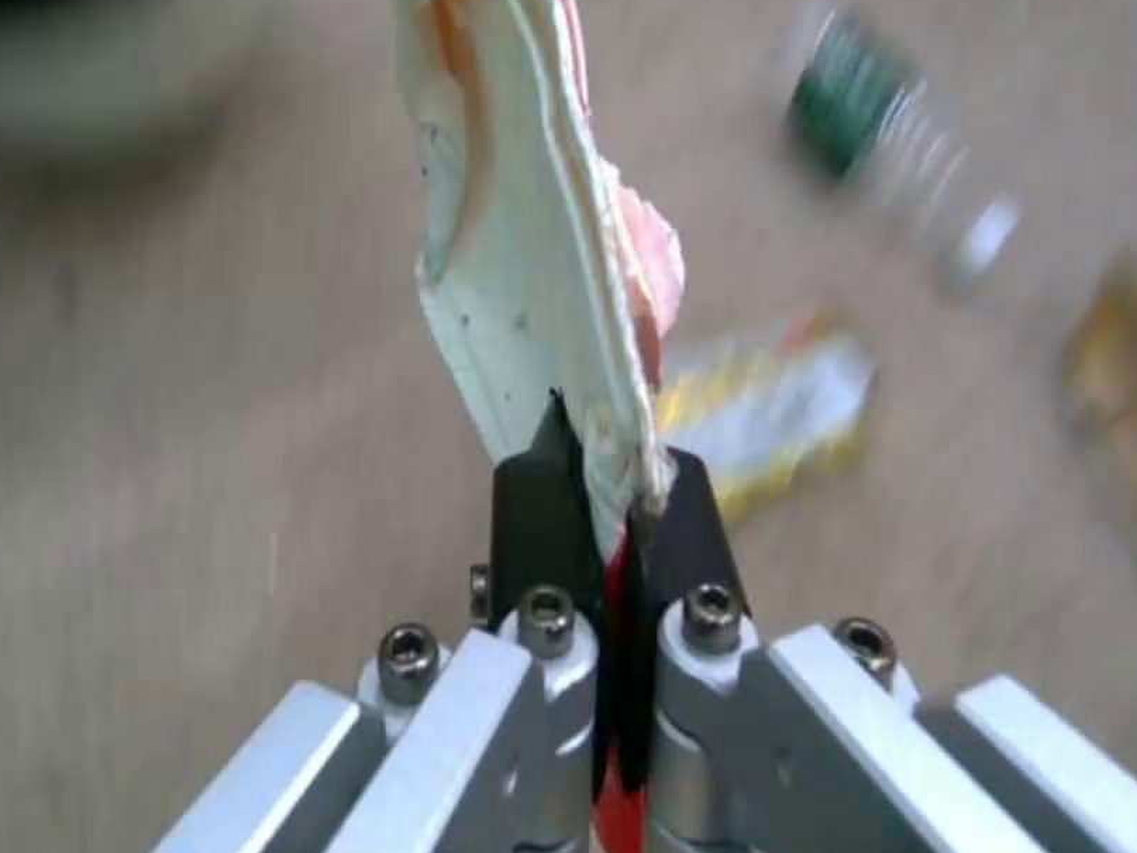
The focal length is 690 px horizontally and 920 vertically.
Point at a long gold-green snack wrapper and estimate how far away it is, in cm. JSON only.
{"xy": [769, 408], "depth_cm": 36.7}
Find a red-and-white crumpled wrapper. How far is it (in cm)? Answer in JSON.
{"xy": [537, 274], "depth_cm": 12.5}
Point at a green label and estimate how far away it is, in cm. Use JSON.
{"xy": [848, 97], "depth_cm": 45.3}
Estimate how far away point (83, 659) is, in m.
0.27
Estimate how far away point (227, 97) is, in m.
0.44
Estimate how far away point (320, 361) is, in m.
0.35
